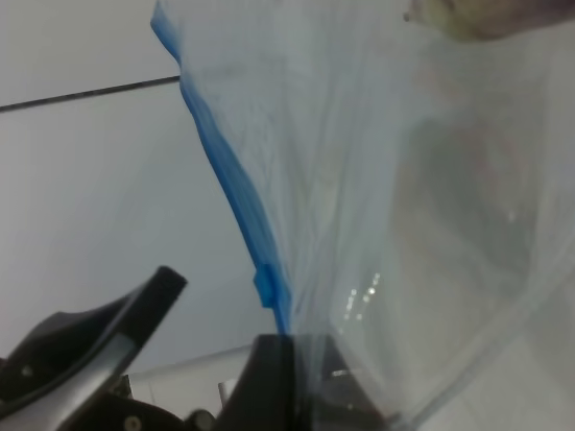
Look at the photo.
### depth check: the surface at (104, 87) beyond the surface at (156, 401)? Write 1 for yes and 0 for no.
0

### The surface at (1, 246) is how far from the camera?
Roughly 80.5 centimeters

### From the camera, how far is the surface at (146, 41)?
Roughly 74.6 centimeters

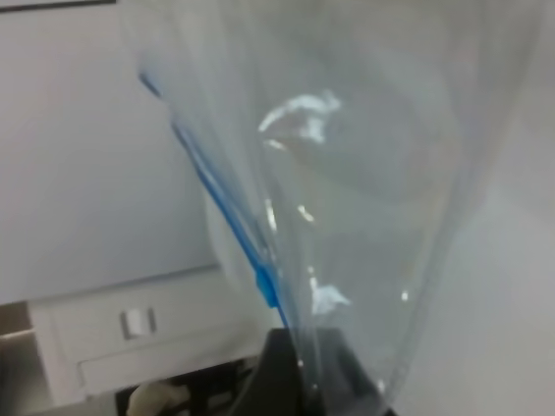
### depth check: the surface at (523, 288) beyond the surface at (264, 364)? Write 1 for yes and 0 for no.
1

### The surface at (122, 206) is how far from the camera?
Roughly 80.2 centimeters

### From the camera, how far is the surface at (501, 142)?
Roughly 17.9 centimeters

